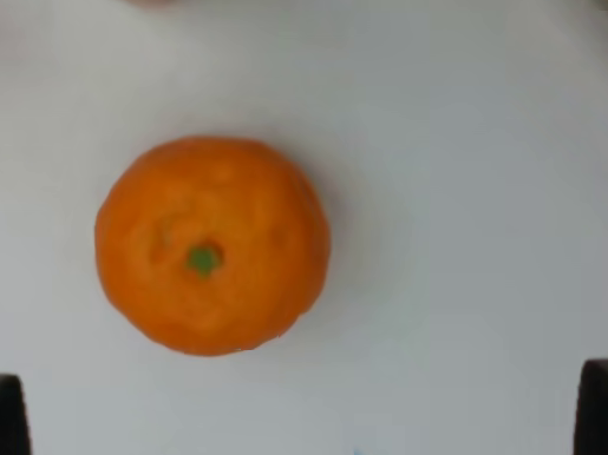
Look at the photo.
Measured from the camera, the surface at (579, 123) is 28.4 centimeters away.
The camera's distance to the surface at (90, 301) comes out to 26.7 centimeters.
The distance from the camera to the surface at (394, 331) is 28.7 centimeters.
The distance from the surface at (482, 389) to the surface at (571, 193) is 8.7 centimeters.
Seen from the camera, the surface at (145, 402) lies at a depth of 27.7 centimeters.
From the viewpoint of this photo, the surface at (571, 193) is 28.8 centimeters away.
